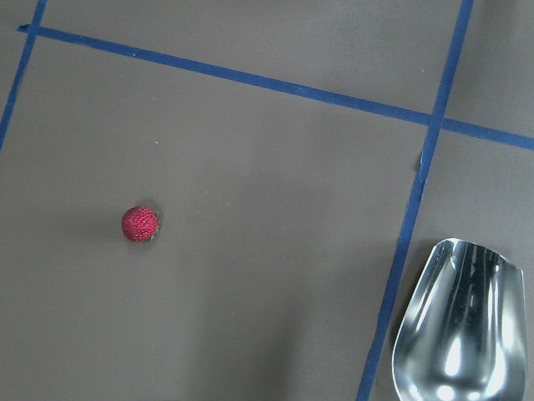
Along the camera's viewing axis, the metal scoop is thirty centimetres out.
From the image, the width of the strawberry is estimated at three centimetres.
